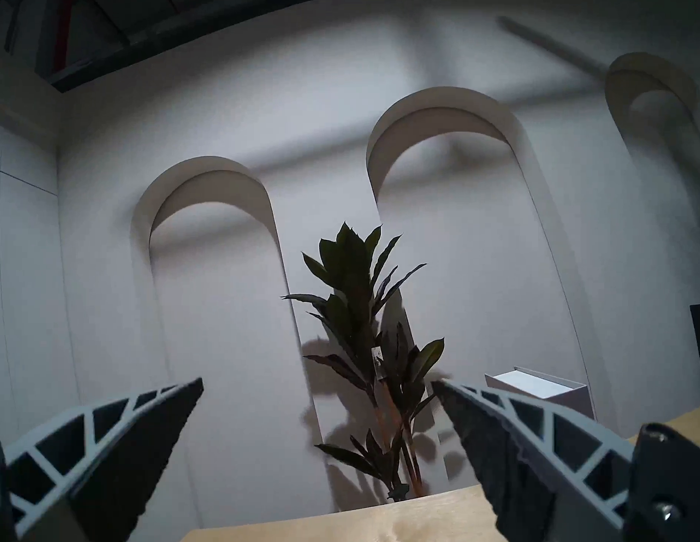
Is the spot at x=643, y=130 more distant from the camera than 9 feet? Yes or no?
no
So how far is the spot at x=199, y=156 from the spot at x=633, y=265?
Looks like 7.2 feet.
please estimate depth for the spot at x=503, y=252
Approximately 5.9 feet.
